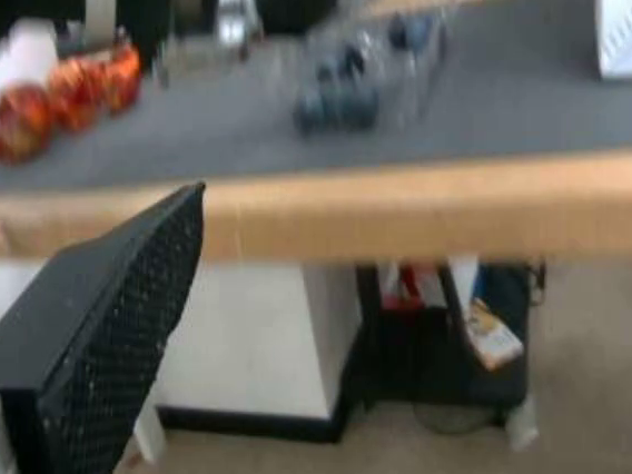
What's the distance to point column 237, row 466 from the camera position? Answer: Close to 132.3 cm.
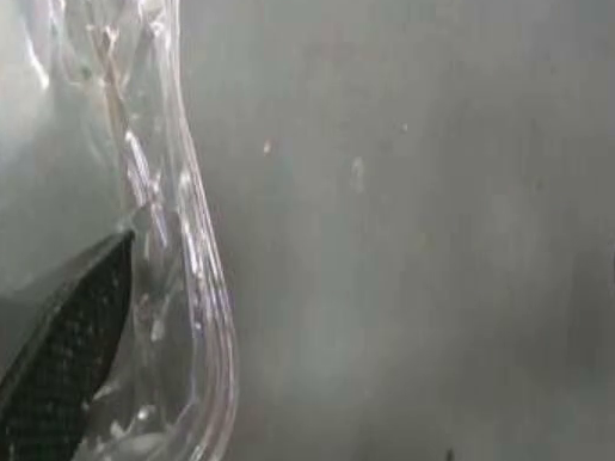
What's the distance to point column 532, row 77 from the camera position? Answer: Close to 14.6 cm.
